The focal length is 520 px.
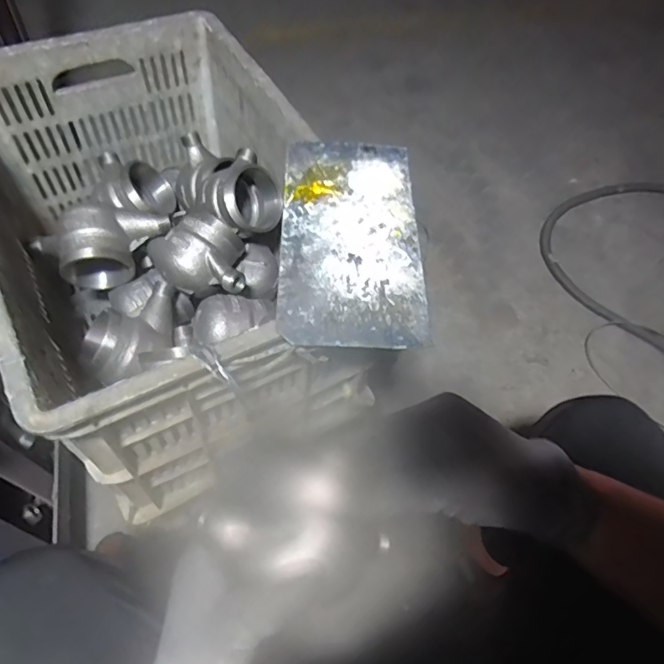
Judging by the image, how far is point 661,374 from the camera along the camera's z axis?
0.980m

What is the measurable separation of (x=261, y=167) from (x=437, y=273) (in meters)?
0.564

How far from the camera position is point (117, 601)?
1.333 ft

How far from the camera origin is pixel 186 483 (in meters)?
0.562

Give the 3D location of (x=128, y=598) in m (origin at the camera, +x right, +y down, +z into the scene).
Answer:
(-0.164, 0.215, 0.417)

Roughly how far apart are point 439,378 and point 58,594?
27.75 inches

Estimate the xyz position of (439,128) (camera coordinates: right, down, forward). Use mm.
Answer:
(275, -520, 1322)

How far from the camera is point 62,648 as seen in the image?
0.355m

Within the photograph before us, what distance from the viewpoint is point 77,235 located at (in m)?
0.559

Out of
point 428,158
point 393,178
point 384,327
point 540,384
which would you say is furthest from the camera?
point 428,158

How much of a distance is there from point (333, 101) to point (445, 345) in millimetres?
779

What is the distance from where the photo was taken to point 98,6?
5.115 ft

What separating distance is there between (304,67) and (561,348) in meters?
0.982

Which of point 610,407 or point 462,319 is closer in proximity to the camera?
point 610,407

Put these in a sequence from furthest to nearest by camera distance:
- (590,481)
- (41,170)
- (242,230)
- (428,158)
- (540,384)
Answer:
(428,158)
(540,384)
(41,170)
(242,230)
(590,481)

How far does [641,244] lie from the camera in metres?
1.114

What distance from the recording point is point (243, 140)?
0.659 m

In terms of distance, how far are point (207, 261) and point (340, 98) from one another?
3.279ft

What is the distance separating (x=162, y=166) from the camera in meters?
0.747

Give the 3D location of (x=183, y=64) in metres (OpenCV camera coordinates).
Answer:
(-0.188, -0.339, 0.657)

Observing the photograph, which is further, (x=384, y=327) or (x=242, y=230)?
(x=242, y=230)

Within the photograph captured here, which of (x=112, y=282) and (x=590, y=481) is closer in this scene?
(x=590, y=481)

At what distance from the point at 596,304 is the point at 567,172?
0.353 m
